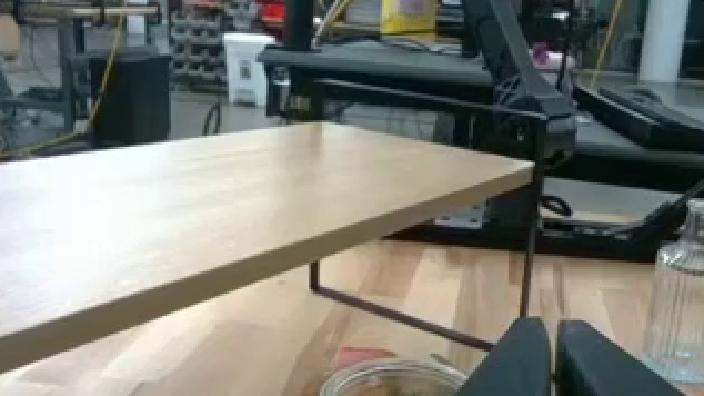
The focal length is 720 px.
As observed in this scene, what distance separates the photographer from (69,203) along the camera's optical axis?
1.189 ft

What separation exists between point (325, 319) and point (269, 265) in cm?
28.8

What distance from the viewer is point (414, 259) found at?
0.72 m

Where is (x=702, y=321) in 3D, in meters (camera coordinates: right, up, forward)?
(0.250, -0.088, 0.475)

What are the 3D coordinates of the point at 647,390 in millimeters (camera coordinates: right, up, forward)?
(32, -21, 74)

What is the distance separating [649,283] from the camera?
67.1 cm

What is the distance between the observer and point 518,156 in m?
0.70

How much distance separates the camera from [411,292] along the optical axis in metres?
0.64

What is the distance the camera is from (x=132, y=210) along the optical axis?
1.163 ft

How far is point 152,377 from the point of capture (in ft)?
1.66

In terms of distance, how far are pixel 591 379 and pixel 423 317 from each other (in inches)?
20.55

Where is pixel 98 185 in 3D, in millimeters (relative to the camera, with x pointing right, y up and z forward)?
(-124, 6, 391)

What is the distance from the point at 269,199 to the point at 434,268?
1.164 ft

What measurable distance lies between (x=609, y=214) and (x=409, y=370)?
682 mm

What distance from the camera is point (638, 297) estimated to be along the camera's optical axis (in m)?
0.64

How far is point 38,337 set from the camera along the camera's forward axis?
246 mm

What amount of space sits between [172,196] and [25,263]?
0.299 feet
